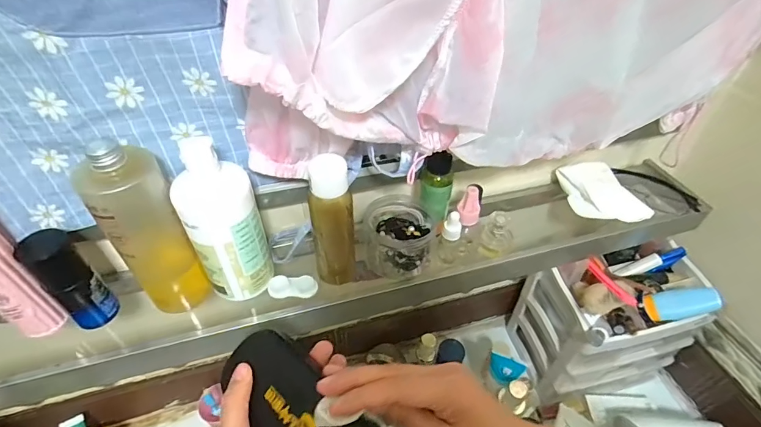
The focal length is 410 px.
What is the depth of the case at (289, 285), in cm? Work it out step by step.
Edges: (267, 286), (318, 286)
Actual size ≈ 5.8 cm
Size in the image = 318 - 267 = 51 px
Depth = focal length * actual size / size in the image = 410 * 5.8 / 51 = 46.6 cm
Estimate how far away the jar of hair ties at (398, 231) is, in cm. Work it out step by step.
Edges: (398, 194), (398, 279)
Actual size ≈ 10.0 cm
Size in the image = 279 - 194 = 85 px
Depth = focal length * actual size / size in the image = 410 * 10.0 / 85 = 48.2 cm
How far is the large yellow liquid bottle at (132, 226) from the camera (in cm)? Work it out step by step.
Edges: (94, 140), (199, 304)
Actual size ≈ 19.0 cm
Size in the image = sqrt((199 - 94)^2 + (304 - 140)^2) = 195 px
Depth = focal length * actual size / size in the image = 410 * 19.0 / 195 = 39.9 cm
